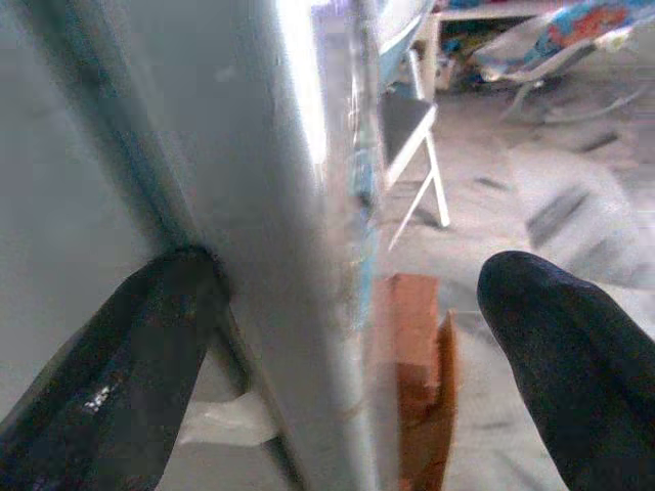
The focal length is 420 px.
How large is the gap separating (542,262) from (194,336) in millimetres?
72

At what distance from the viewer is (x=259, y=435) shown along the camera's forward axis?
149 mm

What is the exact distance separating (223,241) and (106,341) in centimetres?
3.4

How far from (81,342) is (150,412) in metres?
0.015

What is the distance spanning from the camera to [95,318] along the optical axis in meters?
0.068

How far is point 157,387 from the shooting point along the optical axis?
0.222 ft

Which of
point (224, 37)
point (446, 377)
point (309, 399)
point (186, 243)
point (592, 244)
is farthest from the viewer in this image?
point (592, 244)

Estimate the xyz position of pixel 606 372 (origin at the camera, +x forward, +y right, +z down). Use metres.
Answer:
(0.061, 0.041, 0.019)

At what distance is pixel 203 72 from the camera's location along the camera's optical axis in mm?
71

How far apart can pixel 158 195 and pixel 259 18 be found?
0.135 ft

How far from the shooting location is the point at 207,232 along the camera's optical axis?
0.090 metres

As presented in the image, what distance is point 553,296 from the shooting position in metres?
0.075

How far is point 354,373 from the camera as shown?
0.124m

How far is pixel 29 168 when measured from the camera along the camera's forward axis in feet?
0.269

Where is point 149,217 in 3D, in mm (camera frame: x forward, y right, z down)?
(91, -39, -6)

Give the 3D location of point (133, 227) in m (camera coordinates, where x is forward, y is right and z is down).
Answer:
(0.093, -0.044, -0.004)

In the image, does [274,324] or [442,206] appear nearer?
[274,324]

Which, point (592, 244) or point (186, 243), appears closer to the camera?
point (186, 243)

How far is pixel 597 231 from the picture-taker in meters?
1.049

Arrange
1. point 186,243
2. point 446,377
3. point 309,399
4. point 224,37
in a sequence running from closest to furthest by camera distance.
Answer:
point 224,37
point 186,243
point 309,399
point 446,377

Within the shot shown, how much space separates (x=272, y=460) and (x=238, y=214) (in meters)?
0.121

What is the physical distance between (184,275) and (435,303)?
0.780 meters

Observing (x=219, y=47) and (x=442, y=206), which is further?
(x=442, y=206)
